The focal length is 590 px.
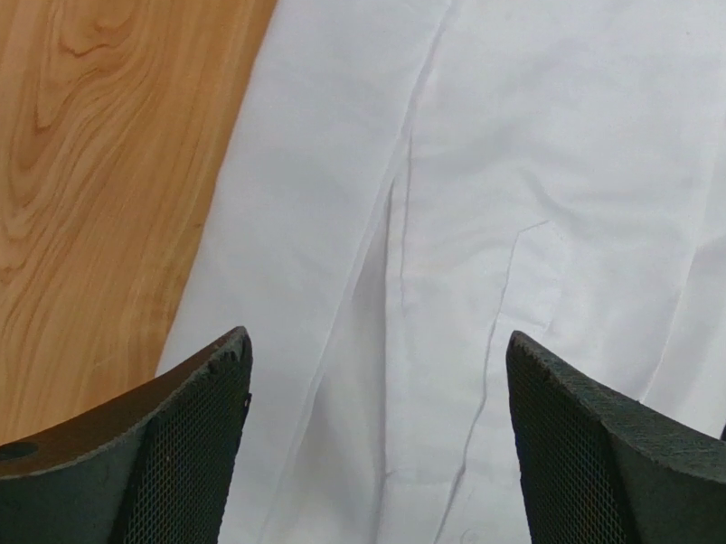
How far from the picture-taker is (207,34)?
0.287m

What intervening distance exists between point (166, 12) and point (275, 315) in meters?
0.156

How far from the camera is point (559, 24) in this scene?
28.5 cm

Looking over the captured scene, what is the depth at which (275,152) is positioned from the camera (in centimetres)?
28.5

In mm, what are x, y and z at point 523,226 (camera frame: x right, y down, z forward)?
(80, -23, 290)

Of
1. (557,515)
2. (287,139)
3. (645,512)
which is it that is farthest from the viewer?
(287,139)

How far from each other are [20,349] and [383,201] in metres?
0.195

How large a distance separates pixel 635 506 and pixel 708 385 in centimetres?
26.2

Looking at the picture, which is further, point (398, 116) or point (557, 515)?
point (398, 116)

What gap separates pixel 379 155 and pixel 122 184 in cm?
12.7

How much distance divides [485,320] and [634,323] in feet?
0.250

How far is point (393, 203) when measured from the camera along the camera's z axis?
0.290 m

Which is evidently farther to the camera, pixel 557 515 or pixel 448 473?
pixel 448 473

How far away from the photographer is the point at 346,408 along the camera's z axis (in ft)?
0.967

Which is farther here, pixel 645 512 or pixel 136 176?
pixel 136 176

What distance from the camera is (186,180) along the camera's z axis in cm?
29.0

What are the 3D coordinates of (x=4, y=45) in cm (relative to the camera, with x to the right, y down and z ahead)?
(-17.3, -11.0, 28.7)

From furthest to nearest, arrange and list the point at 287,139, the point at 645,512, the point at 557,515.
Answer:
the point at 287,139
the point at 557,515
the point at 645,512

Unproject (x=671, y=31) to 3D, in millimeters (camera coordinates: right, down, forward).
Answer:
(153, -120, 286)

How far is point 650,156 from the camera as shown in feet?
0.947

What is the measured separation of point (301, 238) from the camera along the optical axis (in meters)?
0.287

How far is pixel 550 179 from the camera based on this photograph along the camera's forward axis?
0.289 metres

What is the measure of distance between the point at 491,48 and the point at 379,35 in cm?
5.5
